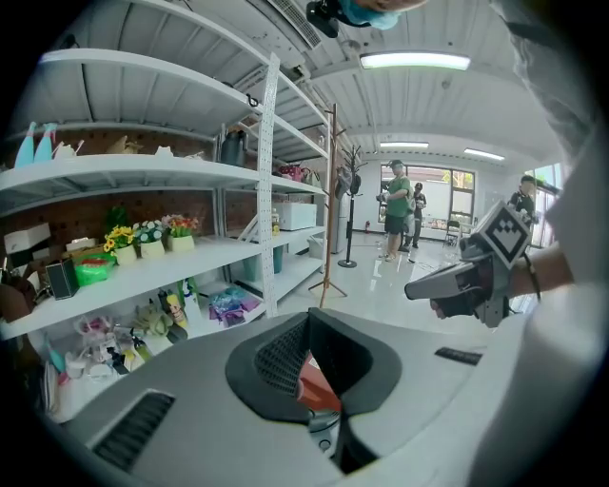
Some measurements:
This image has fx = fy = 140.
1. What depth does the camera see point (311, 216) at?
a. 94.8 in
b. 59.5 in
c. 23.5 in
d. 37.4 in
b
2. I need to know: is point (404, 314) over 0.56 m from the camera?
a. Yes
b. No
a
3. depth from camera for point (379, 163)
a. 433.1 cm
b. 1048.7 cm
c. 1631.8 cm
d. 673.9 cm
a
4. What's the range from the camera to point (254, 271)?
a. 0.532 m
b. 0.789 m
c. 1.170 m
c
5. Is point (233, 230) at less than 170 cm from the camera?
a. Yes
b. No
a
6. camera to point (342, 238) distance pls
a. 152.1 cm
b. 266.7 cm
b
